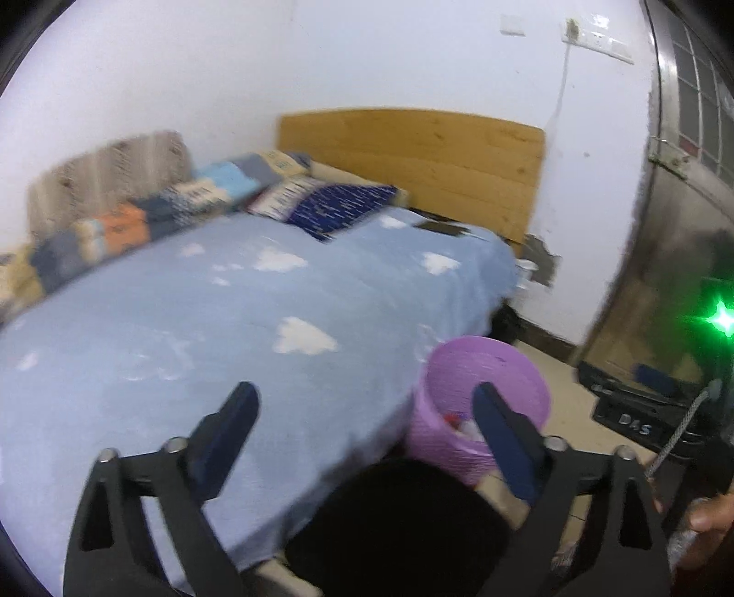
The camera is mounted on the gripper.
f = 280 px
distance camera to point column 178, row 247 (centimeters): 71.3
camera range to point column 514, row 285 (centimeters): 71.1
point column 227, row 252–point column 514, row 285 distance (centimeters): 79.0
point column 537, row 363 depth (from camera) (centimeters): 87.3
